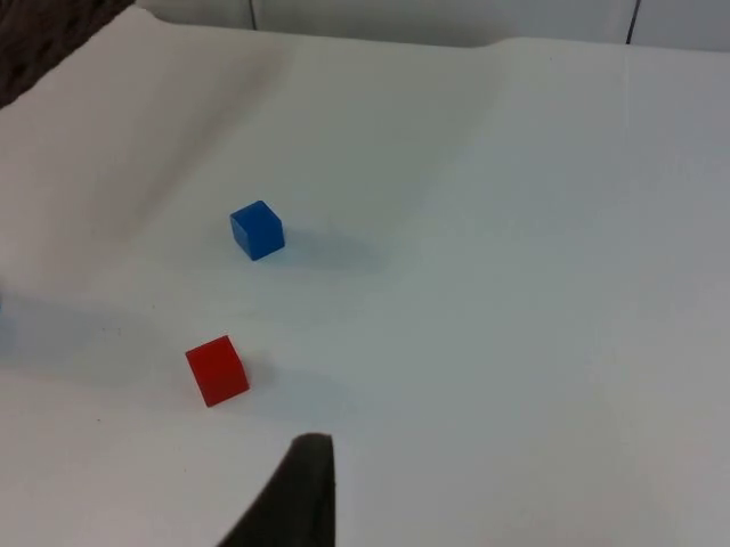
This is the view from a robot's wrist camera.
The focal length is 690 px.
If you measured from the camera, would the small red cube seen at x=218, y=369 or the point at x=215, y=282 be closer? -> The small red cube seen at x=218, y=369.
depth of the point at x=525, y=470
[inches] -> 16.4 inches.
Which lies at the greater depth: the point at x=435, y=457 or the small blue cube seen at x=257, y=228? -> The small blue cube seen at x=257, y=228.
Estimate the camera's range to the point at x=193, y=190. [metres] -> 0.591 metres.
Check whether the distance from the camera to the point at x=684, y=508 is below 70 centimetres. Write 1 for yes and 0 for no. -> 1
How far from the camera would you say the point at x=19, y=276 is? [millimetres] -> 535 millimetres.
